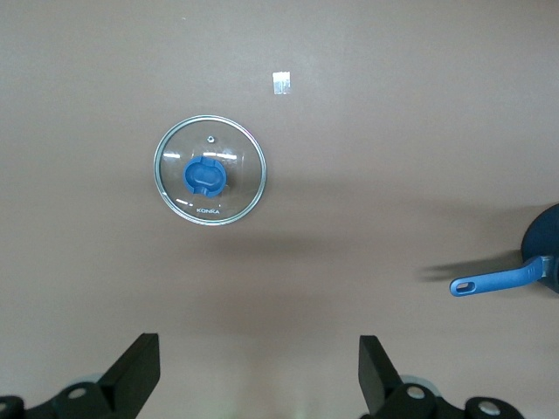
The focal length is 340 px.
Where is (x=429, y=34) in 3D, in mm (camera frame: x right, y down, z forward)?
(215, -262, 491)

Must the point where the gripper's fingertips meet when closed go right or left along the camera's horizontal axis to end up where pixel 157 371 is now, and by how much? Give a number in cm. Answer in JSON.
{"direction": "left", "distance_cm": 4.5}

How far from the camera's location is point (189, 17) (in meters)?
0.472

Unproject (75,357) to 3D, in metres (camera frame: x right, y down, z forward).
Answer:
(-0.374, 0.261, 0.606)

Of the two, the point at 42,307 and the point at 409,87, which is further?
the point at 42,307

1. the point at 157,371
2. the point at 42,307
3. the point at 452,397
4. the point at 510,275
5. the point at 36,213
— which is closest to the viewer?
the point at 157,371

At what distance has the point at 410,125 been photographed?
1.720 feet

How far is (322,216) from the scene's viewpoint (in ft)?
1.828

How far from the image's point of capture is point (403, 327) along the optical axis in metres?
0.620

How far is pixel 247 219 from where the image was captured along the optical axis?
55.3 centimetres

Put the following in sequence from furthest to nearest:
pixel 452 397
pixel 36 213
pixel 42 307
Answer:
pixel 452 397 → pixel 42 307 → pixel 36 213

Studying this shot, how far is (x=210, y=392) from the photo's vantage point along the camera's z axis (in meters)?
0.638

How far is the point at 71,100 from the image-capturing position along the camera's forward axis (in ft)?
1.617

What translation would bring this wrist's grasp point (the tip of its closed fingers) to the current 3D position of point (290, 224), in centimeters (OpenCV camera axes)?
(2.4, -4.3, 39.4)

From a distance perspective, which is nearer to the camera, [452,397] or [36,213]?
[36,213]

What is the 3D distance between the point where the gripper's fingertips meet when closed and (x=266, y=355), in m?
0.500

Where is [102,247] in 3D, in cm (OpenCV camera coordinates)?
(-29.5, 5.6, 55.4)

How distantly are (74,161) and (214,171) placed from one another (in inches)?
8.99

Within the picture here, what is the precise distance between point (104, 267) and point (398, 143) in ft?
1.713

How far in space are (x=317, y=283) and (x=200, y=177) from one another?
0.887 feet

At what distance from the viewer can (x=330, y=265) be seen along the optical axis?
581 millimetres

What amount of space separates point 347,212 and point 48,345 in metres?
0.575

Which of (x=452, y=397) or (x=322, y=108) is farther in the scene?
(x=452, y=397)

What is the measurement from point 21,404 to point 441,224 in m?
0.586

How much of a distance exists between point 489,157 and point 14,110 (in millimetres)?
733

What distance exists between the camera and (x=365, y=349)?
13.7cm

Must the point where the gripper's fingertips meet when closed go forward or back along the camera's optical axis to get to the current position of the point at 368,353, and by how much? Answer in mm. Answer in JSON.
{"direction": "back", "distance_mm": 33}
